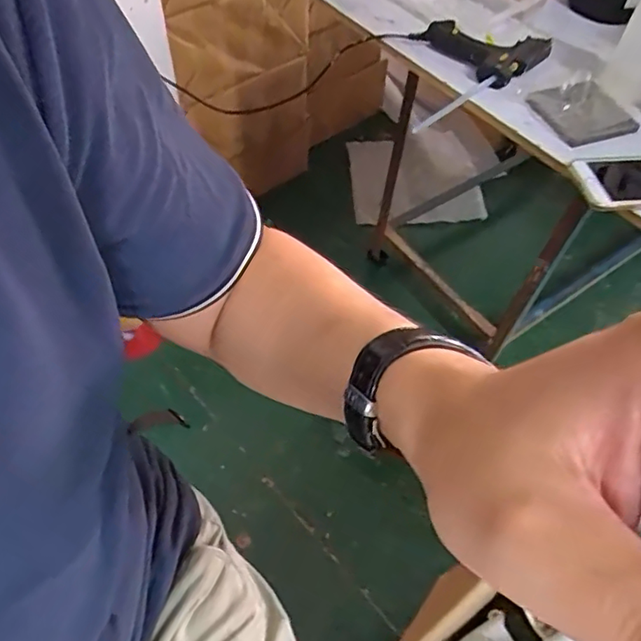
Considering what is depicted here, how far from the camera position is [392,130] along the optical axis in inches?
61.46

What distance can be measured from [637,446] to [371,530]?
100.5 centimetres

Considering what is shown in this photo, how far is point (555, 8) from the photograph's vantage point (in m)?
0.817

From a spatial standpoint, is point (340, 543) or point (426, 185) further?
point (426, 185)

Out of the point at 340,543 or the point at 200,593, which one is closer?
the point at 200,593

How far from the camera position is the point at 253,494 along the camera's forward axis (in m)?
1.102

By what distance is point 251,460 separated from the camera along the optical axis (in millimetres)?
1147

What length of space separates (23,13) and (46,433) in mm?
160

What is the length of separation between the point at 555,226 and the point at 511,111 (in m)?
0.863

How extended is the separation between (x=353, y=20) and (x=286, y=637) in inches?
29.65

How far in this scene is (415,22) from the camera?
796mm

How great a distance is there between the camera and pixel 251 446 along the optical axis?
116.3cm

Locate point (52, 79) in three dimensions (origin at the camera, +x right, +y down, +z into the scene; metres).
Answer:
(-0.094, -0.084, 0.197)

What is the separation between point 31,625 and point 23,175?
0.680 ft

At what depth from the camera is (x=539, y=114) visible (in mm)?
672

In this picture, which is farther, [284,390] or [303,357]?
[284,390]

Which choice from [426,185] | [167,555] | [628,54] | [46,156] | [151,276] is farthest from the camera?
[426,185]

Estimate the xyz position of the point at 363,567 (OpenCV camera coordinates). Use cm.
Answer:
(7.9, 45.2, 102.5)

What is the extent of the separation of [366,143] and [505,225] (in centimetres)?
44.4

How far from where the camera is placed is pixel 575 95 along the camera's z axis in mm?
725

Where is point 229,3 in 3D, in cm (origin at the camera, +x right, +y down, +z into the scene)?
(-16.7, -58.3, 103.7)

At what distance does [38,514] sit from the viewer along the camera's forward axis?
247 mm

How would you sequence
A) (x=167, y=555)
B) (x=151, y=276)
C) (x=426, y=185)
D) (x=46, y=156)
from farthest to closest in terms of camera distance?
1. (x=426, y=185)
2. (x=167, y=555)
3. (x=151, y=276)
4. (x=46, y=156)
